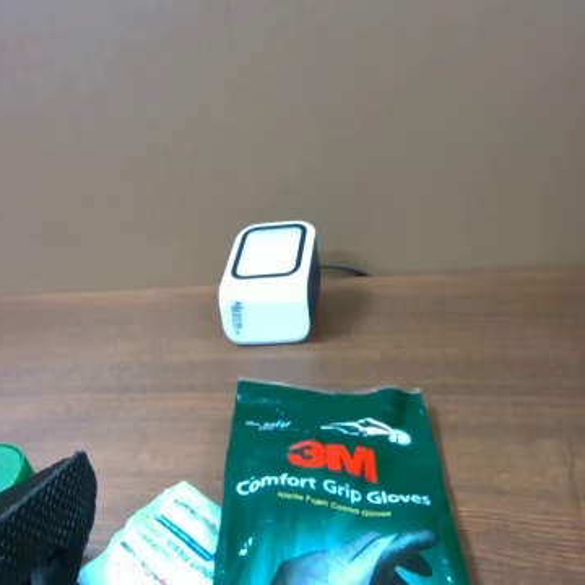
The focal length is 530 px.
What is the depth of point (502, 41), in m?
0.512
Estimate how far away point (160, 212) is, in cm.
65.5
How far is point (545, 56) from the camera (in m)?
0.511
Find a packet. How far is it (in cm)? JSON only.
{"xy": [338, 514], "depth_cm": 28.0}
